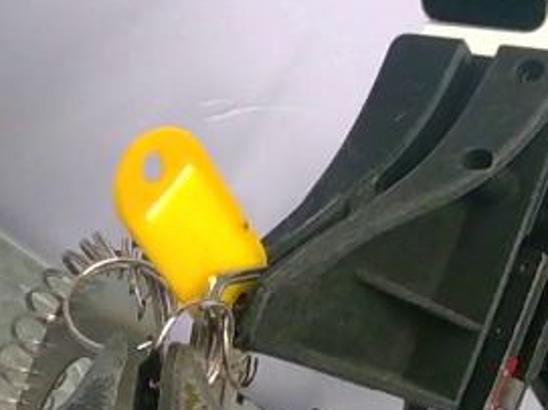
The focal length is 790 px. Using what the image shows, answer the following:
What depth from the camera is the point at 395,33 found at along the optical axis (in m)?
0.653

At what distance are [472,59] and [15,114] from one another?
55.5 cm

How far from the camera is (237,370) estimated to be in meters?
0.165

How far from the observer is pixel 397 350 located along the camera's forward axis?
210mm

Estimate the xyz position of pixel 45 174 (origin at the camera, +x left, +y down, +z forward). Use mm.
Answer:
(213, -28, 726)

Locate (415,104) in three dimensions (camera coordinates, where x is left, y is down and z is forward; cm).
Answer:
(-3.9, -2.8, 22.7)

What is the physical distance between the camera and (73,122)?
704mm

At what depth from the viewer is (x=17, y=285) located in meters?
0.653

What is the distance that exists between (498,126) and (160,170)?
0.104 metres

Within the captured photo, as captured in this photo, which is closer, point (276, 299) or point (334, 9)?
point (276, 299)

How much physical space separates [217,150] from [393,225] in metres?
0.523

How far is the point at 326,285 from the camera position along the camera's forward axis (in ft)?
0.580

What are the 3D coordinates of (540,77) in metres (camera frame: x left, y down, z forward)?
(-0.069, -0.033, 0.219)

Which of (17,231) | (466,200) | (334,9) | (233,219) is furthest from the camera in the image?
(17,231)

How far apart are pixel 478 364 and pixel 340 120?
0.480 metres

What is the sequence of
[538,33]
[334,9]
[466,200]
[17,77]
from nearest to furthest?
[466,200] < [538,33] < [334,9] < [17,77]

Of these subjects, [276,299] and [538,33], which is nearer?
[276,299]

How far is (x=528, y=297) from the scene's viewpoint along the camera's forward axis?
0.709 feet

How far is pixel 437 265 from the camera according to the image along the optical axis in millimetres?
216

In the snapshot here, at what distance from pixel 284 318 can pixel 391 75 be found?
99 mm

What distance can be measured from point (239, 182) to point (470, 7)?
0.466 m

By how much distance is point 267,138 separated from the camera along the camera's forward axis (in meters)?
0.694

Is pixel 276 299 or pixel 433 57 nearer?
pixel 276 299
